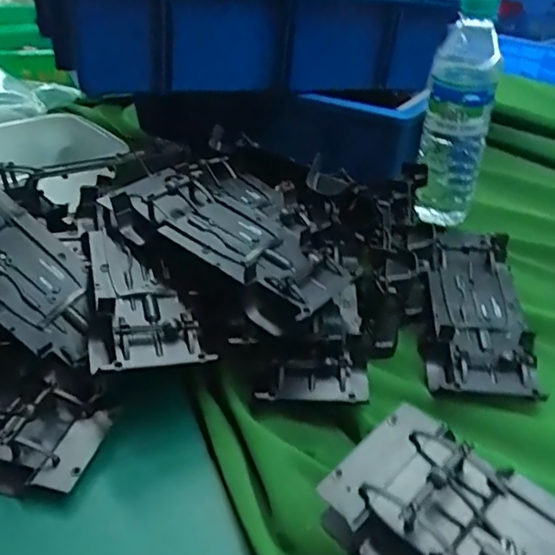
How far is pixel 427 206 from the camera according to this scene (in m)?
0.624

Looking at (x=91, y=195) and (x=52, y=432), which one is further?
(x=91, y=195)

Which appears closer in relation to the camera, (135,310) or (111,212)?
(135,310)

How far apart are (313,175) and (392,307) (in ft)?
0.427

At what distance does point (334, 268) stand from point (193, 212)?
4.66 inches

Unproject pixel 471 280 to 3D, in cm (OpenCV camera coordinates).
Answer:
(15.8, 0.3, 45.0)

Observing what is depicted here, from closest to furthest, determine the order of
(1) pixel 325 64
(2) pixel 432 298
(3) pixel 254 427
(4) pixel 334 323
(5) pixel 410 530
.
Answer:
(5) pixel 410 530
(3) pixel 254 427
(4) pixel 334 323
(2) pixel 432 298
(1) pixel 325 64

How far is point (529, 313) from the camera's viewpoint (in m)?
0.431

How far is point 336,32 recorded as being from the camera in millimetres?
560

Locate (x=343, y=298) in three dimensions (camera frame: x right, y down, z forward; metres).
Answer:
(0.050, 0.016, 0.420)

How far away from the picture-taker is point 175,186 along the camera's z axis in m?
0.416

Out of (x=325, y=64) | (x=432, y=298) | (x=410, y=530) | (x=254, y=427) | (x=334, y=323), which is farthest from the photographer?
(x=325, y=64)

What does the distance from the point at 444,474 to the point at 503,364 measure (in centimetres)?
15.7

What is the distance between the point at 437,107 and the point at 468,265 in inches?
6.81

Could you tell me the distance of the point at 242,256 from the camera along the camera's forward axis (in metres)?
0.375

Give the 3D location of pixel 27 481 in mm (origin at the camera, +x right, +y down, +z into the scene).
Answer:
(-146, 120, 333)

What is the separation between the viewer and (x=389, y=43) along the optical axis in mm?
589

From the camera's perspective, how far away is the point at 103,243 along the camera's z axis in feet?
1.368

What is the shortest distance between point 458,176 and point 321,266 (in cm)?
27.5

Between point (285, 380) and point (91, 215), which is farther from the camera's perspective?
point (91, 215)

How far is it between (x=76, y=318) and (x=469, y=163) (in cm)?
40.2

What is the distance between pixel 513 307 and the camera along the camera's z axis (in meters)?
0.419

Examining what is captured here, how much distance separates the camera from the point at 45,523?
328 mm
